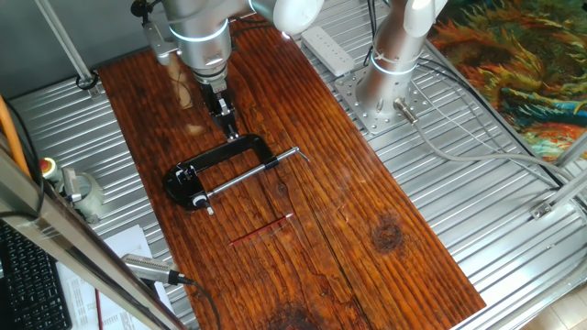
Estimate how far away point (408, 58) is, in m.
1.064
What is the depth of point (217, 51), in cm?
74.9
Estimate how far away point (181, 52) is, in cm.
75.5
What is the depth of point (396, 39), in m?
1.016
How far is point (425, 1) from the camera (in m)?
0.902
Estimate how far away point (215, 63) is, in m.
0.767
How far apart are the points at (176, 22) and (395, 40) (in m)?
0.555
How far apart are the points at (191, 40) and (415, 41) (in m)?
0.562
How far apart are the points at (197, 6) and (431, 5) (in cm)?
53.6
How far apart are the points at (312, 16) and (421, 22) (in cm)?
38.8
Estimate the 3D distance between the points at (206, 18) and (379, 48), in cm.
53.6
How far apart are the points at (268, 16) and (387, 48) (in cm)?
47.2
